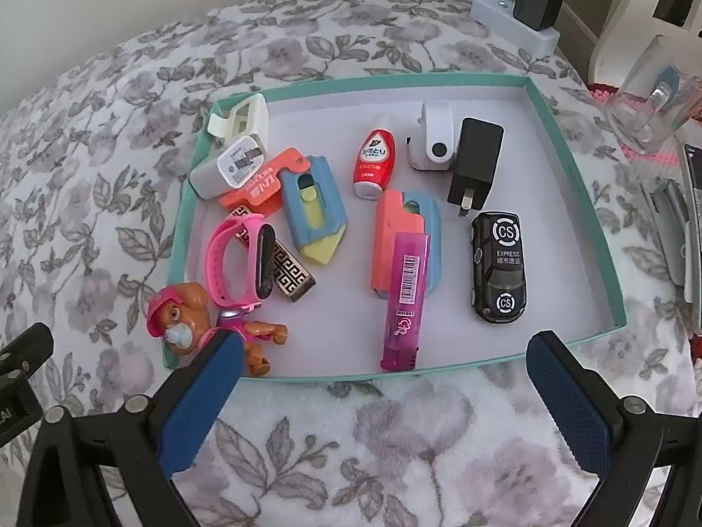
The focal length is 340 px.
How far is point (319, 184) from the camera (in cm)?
23.3
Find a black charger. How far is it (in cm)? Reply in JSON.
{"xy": [476, 165], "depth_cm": 21.4}
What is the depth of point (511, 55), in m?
0.34
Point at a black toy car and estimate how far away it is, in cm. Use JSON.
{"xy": [497, 266], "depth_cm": 19.4}
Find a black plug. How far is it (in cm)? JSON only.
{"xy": [534, 3], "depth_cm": 29.4}
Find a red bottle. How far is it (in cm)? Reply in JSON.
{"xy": [372, 162], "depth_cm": 23.8}
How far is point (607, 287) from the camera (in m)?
0.19
